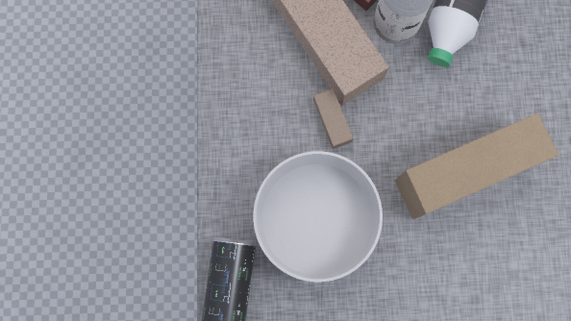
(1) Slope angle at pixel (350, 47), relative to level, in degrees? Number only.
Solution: 0
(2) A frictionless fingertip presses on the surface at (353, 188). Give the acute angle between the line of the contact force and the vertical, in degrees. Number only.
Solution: 1
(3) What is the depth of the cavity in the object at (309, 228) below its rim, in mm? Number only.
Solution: 66
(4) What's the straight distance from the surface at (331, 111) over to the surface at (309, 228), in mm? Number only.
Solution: 150
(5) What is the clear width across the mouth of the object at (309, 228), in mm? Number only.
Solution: 146
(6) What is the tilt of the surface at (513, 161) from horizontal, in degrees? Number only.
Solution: 0
